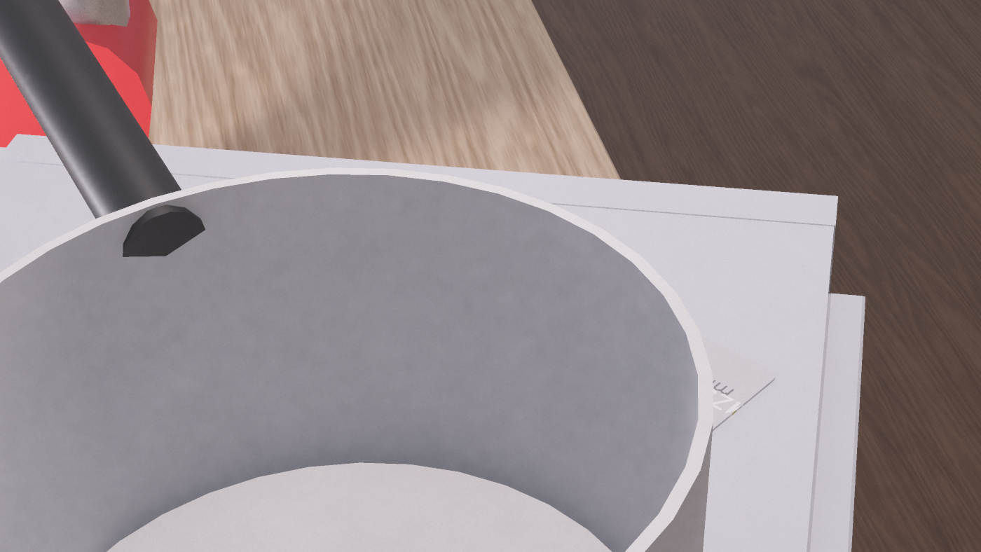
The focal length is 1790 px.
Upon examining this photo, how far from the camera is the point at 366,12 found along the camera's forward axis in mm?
1460

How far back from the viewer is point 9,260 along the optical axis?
58.0 centimetres

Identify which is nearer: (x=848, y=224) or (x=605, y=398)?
(x=605, y=398)

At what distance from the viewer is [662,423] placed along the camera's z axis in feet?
1.33

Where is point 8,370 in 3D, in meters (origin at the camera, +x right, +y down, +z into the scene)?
(-0.111, 0.022, 0.412)

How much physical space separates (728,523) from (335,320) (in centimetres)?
11.5

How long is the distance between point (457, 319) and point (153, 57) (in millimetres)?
694

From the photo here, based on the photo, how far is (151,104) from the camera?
3.459 feet

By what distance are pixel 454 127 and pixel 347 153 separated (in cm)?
8.3

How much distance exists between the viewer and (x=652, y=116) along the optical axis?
256.9 centimetres

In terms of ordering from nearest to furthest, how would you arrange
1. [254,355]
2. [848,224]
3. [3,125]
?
[254,355] → [3,125] → [848,224]

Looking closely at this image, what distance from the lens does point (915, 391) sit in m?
2.04

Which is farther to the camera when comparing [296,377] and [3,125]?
[3,125]

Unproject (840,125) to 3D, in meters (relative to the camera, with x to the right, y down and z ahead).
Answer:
(0.496, -0.214, 2.530)

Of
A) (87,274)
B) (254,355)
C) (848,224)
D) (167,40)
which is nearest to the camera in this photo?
(87,274)

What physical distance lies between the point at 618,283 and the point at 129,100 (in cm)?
69.4

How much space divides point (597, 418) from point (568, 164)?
82.9cm

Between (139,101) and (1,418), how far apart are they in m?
0.66

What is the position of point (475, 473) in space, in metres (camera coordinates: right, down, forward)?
(-0.004, 0.053, 0.479)

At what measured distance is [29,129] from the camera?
1.05 metres

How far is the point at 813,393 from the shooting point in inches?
20.05

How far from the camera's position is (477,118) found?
4.315 ft

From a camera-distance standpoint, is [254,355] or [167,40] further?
[167,40]
